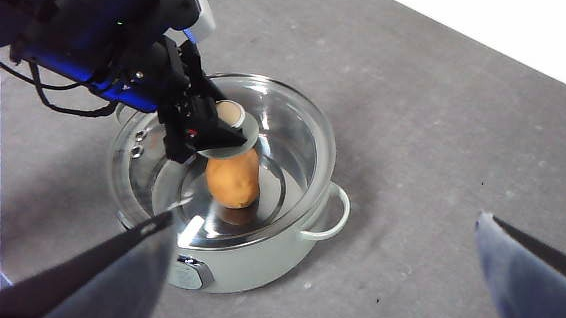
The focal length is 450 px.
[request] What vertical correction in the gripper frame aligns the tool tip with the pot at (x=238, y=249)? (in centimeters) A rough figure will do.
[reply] Down 19 centimeters.
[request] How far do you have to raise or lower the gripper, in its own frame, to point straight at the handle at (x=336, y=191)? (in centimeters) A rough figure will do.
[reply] Down 17 centimeters.
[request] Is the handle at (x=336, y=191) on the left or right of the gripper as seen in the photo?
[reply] Right.
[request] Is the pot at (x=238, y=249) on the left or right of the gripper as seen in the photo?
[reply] Left.
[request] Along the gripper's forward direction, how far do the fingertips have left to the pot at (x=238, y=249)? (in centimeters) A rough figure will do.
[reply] 25 centimeters.
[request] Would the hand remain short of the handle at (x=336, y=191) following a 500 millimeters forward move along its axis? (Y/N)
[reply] N.
